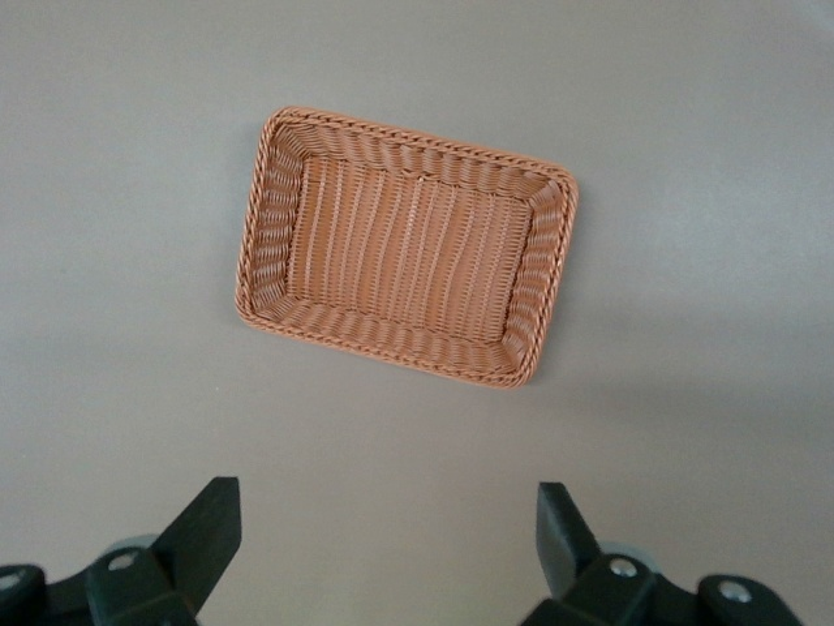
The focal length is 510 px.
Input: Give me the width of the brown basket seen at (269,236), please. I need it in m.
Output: Around 0.344 m across.
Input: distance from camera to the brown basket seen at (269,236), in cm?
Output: Its depth is about 57.8 cm.
